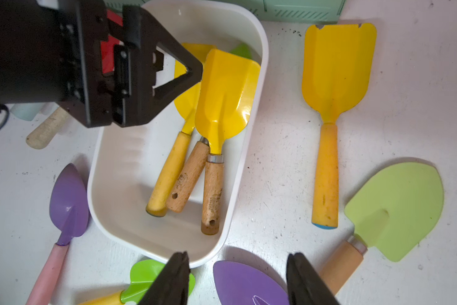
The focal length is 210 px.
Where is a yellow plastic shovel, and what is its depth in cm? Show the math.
Position in the image: (341, 45)
Edges: (327, 228), (341, 24)
Size in the image = √((341 − 327)² + (228 − 24)²) = 204 px
True size ≈ 20.8 cm
Depth = focal length × true size / size in the image = 210 × 20.8 / 204 = 21.4 cm
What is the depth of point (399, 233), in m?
0.22
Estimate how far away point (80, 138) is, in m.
0.31
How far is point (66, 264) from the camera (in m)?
0.30
